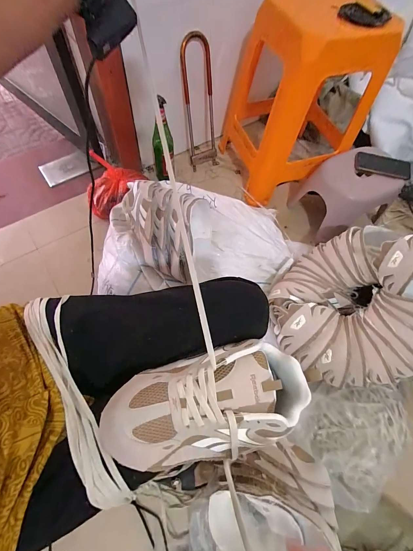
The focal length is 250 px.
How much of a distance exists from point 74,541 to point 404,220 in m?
1.396

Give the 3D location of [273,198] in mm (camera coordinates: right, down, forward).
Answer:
(254, -293, 998)

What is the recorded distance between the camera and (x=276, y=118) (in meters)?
0.799

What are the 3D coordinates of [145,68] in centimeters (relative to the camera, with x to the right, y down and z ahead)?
(-17.1, -56.9, 71.3)

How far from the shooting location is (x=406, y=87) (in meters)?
1.014

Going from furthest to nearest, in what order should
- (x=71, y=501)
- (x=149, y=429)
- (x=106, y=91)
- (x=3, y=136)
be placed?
(x=3, y=136) → (x=106, y=91) → (x=71, y=501) → (x=149, y=429)

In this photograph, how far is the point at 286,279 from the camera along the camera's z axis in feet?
2.353

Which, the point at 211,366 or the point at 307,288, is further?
the point at 307,288

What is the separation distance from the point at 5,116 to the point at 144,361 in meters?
1.314

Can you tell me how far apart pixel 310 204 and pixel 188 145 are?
514 millimetres

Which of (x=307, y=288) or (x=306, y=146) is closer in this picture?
(x=307, y=288)

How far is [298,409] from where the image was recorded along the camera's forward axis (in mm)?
325

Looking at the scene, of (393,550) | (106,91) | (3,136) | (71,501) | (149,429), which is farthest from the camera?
(3,136)

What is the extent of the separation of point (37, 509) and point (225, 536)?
1.060 feet

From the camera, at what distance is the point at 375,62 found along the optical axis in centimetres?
67.1

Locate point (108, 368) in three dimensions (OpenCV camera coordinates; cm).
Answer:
(-13.9, 13.2, 34.5)

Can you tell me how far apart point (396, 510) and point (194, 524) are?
1.491ft

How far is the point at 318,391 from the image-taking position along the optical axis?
648 mm

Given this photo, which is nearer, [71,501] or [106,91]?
[71,501]

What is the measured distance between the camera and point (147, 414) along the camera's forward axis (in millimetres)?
276

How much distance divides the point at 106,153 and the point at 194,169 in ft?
1.101

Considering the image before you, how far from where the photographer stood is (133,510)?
543 millimetres

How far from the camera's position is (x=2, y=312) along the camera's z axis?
0.336m
